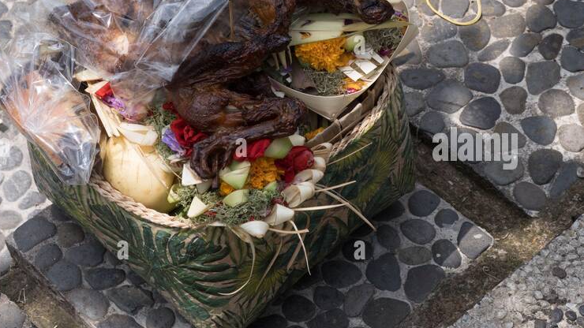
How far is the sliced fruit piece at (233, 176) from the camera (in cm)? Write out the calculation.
Edges: (219, 175), (248, 175)
True span ≈ 7.4 cm
Apparent span = 248 - 219 = 29 px
Focal length ≈ 1240 px
Depth = focal length × true span / apparent span = 1240 × 7.4 / 29 = 316.4 cm
